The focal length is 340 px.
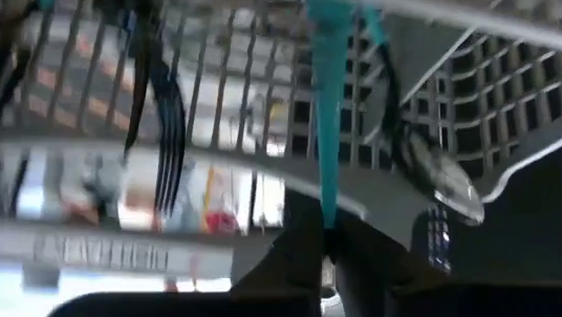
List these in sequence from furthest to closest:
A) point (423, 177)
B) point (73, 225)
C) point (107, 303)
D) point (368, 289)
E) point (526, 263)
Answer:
point (526, 263)
point (423, 177)
point (73, 225)
point (368, 289)
point (107, 303)

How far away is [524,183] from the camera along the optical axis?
105.3 centimetres

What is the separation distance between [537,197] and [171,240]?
124.3 cm

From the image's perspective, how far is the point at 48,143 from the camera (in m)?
0.13

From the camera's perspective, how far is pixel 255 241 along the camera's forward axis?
5.79 inches

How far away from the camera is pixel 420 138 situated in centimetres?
16.0

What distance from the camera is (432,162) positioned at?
0.523ft

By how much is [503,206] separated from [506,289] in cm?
121.1

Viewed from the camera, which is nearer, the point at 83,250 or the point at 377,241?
the point at 377,241

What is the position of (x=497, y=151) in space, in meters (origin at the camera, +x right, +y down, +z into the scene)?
(0.101, -0.003, 0.153)

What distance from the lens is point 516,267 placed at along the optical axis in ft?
3.21

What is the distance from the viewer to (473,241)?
1002 millimetres

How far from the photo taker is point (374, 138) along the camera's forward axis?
0.534ft

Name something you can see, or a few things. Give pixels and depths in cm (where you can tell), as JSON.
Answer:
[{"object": "grey wire-mesh basket", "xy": [521, 83]}, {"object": "light-blue handle", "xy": [327, 104]}, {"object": "shiny spoon bowl", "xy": [441, 182], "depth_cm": 15.8}]

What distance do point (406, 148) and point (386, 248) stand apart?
97 mm

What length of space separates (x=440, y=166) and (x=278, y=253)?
0.387 ft

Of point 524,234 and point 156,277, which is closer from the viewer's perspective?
point 156,277

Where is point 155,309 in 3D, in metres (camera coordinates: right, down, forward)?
(-0.013, 0.015, 0.035)
